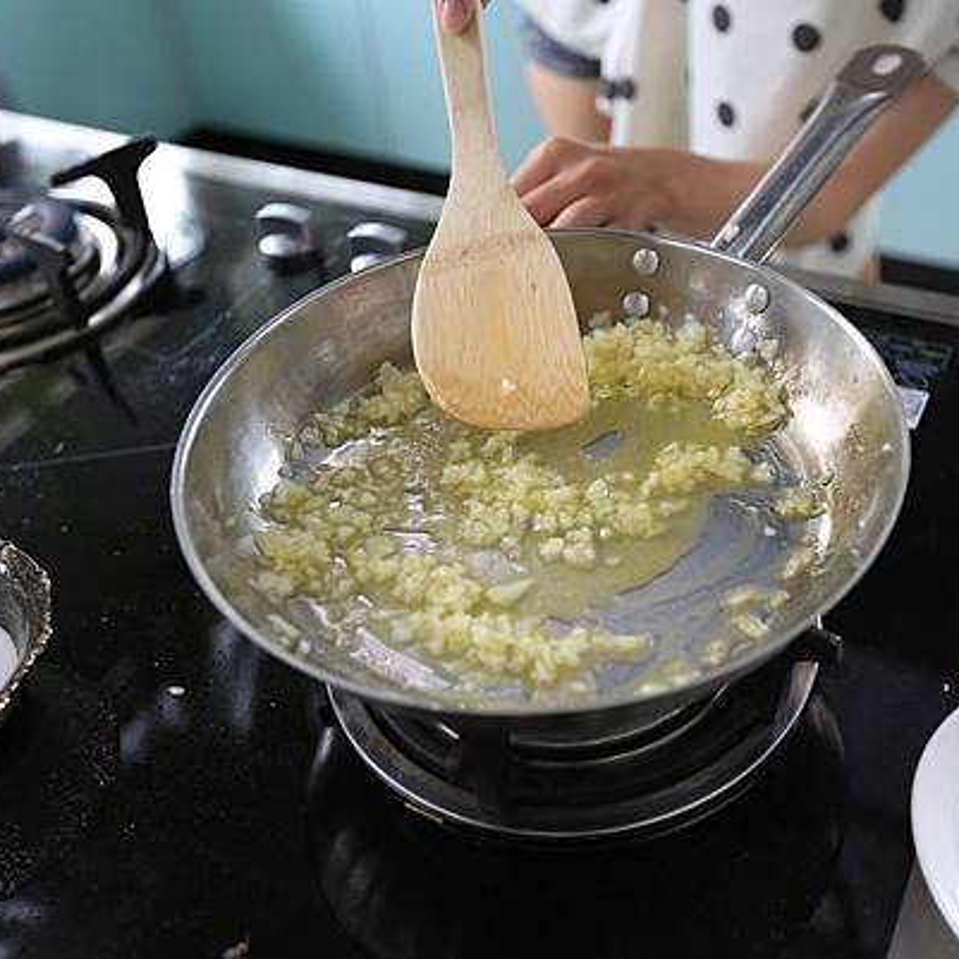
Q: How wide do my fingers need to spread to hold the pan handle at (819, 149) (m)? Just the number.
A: 0.023
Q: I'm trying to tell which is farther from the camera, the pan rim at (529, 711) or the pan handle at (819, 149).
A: pan handle
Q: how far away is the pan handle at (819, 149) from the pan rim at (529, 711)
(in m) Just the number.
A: 0.327
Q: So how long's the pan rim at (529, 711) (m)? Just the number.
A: 0.252
